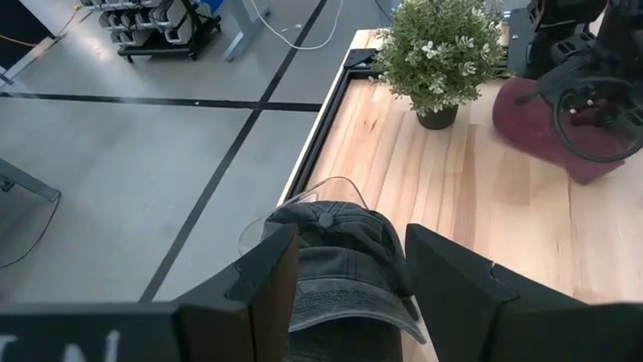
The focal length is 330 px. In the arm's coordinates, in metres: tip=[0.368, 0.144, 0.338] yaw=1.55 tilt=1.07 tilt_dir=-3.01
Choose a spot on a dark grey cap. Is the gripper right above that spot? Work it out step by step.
Dark grey cap: pixel (337, 250)
Where the gripper would land: below the picture
Offset right in the picture ≈ -0.052 m
Offset up in the picture ≈ 0.106 m
Picture right, in the arm's axes = (cos(yaw), sin(yaw)) = (cos(1.55), sin(1.55)) = (0.021, 1.000)
Picture up, in the arm's axes = (-sin(yaw), cos(yaw)) = (-1.000, 0.021)
Move = offset right × picture right + offset up × picture up = -0.052 × (0.021, 1.000) + 0.106 × (-1.000, 0.021) = (-0.107, -0.050) m
Target = tip + move = (0.368, 0.144) + (-0.107, -0.050) = (0.261, 0.094) m
Distance to move = √((-0.107)² + (-0.050)²) = 0.118 m
Lined up (within 0.02 m)? 0.118 ≥ 0.02, so no
